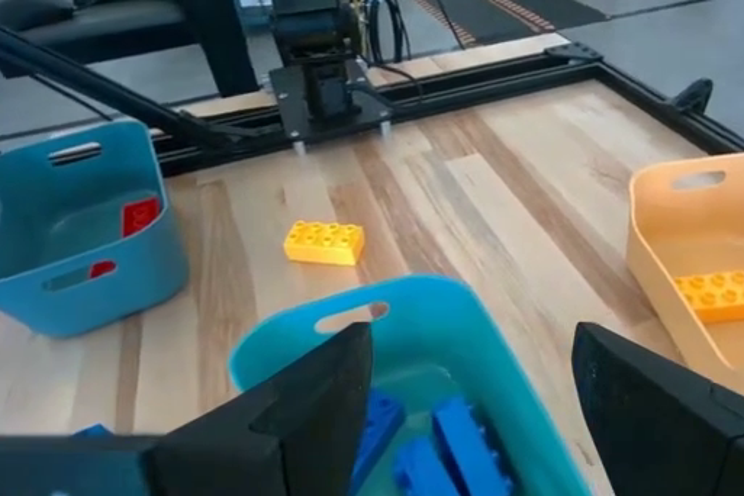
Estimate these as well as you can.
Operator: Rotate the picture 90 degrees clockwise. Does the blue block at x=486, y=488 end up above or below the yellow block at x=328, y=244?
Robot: Below.
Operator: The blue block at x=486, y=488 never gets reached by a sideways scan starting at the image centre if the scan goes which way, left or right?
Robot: Left.
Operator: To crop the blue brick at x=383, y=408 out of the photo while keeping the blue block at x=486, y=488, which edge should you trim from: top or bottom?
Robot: Top.
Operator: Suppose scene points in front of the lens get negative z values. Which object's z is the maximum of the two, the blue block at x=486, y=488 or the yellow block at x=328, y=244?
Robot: The blue block.
